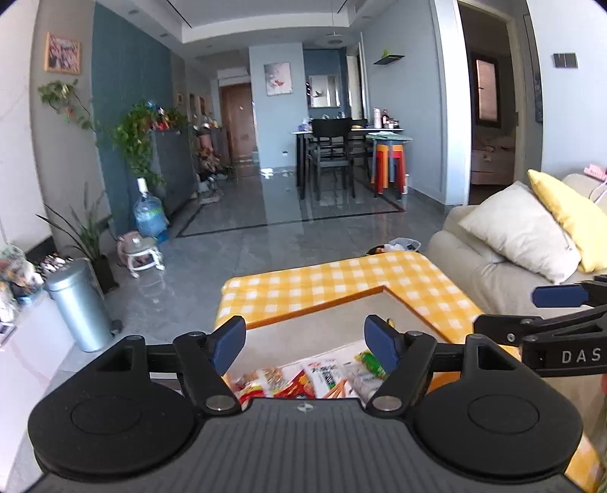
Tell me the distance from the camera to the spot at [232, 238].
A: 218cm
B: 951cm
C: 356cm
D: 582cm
A
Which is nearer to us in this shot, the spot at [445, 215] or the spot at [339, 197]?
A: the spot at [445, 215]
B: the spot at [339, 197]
A
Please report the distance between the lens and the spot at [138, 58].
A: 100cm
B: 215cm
B
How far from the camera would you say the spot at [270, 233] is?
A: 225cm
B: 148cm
A
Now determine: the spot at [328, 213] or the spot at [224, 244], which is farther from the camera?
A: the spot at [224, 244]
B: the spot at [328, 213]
B
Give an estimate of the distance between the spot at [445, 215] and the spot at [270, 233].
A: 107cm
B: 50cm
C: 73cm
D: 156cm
D
